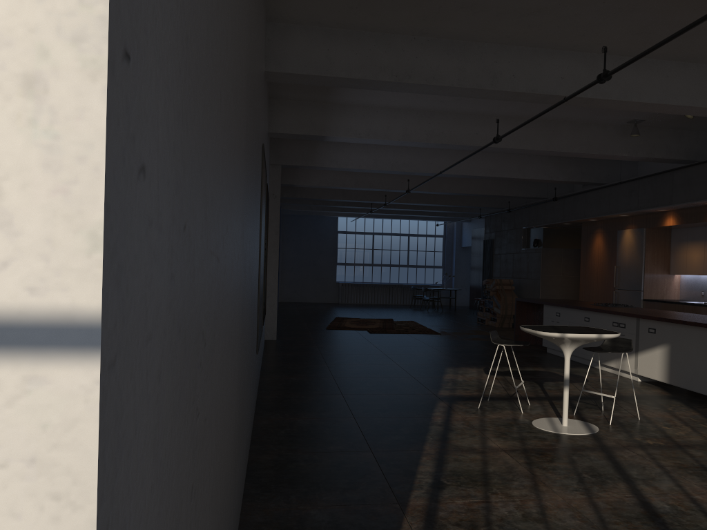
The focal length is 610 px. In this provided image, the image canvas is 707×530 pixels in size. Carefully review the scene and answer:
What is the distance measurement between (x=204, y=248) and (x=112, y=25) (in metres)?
0.85

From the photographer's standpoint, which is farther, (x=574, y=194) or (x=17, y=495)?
(x=574, y=194)

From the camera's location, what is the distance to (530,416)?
6.32m

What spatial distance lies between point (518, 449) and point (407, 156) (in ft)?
27.2

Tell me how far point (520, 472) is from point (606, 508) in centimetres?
77

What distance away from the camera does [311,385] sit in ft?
25.0

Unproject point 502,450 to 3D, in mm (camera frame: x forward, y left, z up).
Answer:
(5067, -1019, -1431)

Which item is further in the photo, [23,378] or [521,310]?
[521,310]

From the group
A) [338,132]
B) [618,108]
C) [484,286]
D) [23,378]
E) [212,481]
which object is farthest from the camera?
[484,286]

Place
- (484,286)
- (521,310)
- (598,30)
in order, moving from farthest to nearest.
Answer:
(484,286)
(521,310)
(598,30)

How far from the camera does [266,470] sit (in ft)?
14.5

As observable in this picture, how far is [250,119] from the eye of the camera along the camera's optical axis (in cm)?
355

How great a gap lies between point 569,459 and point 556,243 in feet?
38.0

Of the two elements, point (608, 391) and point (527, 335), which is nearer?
point (608, 391)

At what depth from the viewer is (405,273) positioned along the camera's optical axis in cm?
2598

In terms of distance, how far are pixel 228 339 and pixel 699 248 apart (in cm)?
1113

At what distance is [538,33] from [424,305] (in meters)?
17.6

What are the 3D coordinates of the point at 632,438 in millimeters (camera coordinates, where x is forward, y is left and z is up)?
(5579, -2306, -1462)

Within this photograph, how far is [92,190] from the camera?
0.59 m

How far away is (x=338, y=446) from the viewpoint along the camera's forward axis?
5.04 metres

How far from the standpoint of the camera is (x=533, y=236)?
16329 mm

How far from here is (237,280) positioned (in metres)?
2.69

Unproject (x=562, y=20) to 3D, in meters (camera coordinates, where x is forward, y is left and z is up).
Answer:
(5.99, -1.79, 2.53)
